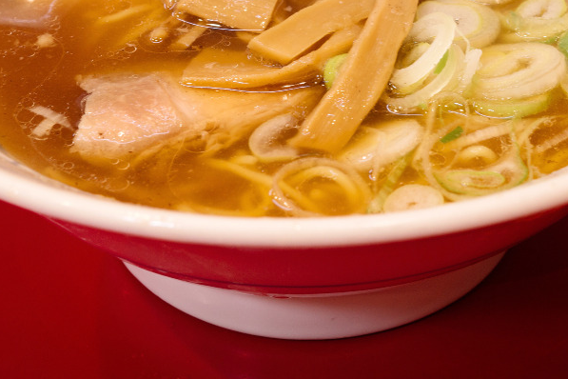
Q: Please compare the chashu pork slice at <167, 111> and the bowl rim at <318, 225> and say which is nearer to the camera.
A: It looks like the bowl rim is nearer.
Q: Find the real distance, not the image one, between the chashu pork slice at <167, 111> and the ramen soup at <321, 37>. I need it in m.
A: Approximately 0.042 meters.
